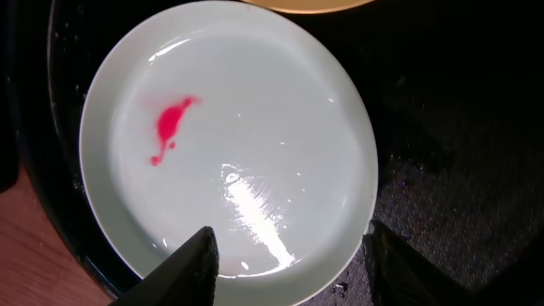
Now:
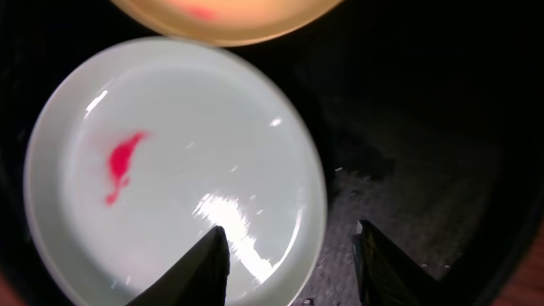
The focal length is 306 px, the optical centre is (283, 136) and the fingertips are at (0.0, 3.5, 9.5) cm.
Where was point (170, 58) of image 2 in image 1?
[231, 22]
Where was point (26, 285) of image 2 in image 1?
[73, 233]
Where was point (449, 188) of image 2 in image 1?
[513, 189]
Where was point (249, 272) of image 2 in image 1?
[272, 254]
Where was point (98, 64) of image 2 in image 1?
[160, 21]
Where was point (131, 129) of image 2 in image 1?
[183, 93]
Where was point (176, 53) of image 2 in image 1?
[239, 19]
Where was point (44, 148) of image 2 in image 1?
[98, 104]
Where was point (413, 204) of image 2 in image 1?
[468, 201]
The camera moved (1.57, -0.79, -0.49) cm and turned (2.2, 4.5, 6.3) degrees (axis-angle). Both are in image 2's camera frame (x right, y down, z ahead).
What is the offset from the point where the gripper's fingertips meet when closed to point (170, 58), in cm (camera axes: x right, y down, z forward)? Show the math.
Match in image 1: (231, 22)
Lens distortion: small
With the camera's turn undone = (231, 22) rotated by (-2.2, -4.5, -6.3) degrees = (195, 41)
Disparity in x = 195 - 170 = 25 px
Pixels from centre = 195 - 283 = -88 px
Depth = (focal length · move right - pixels from centre · move ahead) / disparity = (306 · 1.57 - (-88) · (-0.49)) / 25 = (480.42 - 43.12) / 25 = 437.3 / 25 = 17.5 cm
Right of the camera = (x - centre x) · depth / focal length = (170 - 283) · 17.5 / 306 = -6.5 cm
Down from the camera = (y - centre y) · depth / focal length = (58 - 136) · 17.5 / 306 = -4.5 cm
Offset = (right, down, depth) - fingertips = (-6.5, -4.5, 17.5) - (0.0, 3.5, 9.5) = (-6.5, -8.0, 8.0) cm
If I closed now, would that point be between the fingertips? no
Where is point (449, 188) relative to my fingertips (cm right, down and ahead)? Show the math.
Match in image 1: (513, 189)
Lens distortion: small
With the camera's turn undone = (513, 189) rotated by (-2.2, -4.5, -6.3) degrees = (483, 175)
Disparity in x = 483 - 449 = 34 px
Pixels from centre = 483 - 283 = 200 px
Depth = (focal length · move right - pixels from centre · move ahead) / disparity = (306 · 1.57 - 200 · (-0.49)) / 34 = (480.42 - (-98)) / 34 = 578.42 / 34 = 17.0 cm
Right of the camera = (x - centre x) · depth / focal length = (449 - 283) · 17.0 / 306 = 9.2 cm
Down from the camera = (y - centre y) · depth / focal length = (188 - 136) · 17.0 / 306 = 2.9 cm
Offset = (right, down, depth) - fingertips = (9.2, 2.9, 17.0) - (0.0, 3.5, 9.5) = (9.2, -0.6, 7.5) cm
If I closed now, would that point be between the fingertips? no
